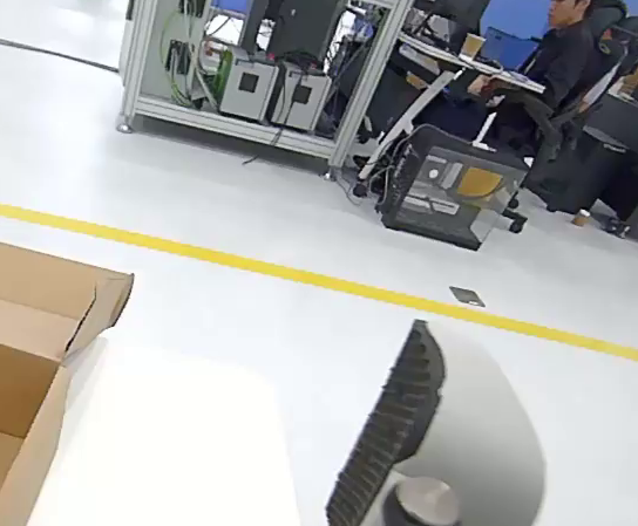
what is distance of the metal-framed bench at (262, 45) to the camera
approximately 3.25 metres
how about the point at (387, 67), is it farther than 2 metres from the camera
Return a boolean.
true
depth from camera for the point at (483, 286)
approximately 2.58 metres
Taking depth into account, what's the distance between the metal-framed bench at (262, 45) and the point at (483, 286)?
approximately 1.74 metres
